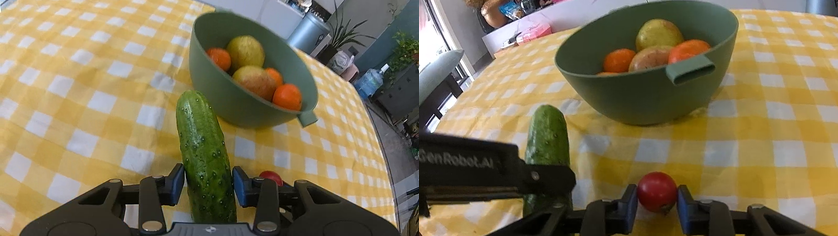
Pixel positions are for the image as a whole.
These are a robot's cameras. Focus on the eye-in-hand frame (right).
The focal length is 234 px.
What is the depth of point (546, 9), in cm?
160.6
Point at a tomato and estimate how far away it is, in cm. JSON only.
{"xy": [657, 191], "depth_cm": 13.7}
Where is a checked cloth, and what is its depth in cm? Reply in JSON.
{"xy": [801, 128], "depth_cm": 19.7}
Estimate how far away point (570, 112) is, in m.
0.28
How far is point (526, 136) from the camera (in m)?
0.27
